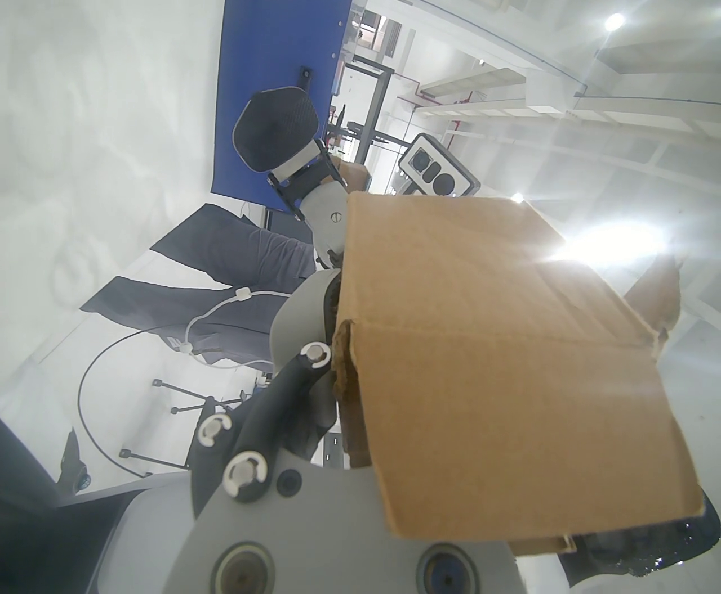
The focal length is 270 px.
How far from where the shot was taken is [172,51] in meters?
0.277

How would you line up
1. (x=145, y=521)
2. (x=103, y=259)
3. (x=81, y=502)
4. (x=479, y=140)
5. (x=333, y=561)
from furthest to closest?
1. (x=479, y=140)
2. (x=81, y=502)
3. (x=145, y=521)
4. (x=103, y=259)
5. (x=333, y=561)

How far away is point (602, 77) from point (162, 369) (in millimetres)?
7574

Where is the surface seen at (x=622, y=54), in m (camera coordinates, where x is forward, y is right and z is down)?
(3.704, 4.393, -3.898)

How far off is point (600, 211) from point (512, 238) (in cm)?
599.6

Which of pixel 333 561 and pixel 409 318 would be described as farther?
pixel 409 318

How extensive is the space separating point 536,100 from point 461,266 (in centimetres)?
653.8

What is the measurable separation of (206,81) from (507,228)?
48.2 centimetres

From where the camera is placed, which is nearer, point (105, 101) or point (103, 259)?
point (105, 101)

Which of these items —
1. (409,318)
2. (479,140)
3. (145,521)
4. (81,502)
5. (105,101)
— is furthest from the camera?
(479,140)

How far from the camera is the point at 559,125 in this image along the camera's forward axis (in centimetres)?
489.8

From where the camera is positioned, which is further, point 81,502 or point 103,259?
point 81,502

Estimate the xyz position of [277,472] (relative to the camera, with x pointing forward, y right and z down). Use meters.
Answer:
(0.061, -0.017, 0.041)

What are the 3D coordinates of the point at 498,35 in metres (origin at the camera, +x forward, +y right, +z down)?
(4.110, 2.442, -4.310)

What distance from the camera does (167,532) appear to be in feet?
1.108

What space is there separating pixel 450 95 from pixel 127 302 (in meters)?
8.301

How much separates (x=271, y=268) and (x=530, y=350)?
2.739 feet

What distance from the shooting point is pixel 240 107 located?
45.8cm

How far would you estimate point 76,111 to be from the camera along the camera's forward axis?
0.182 metres

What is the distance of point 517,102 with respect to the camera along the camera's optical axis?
498.7 cm

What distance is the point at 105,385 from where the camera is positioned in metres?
1.340

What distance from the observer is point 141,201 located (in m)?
0.296

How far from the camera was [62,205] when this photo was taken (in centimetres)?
19.2
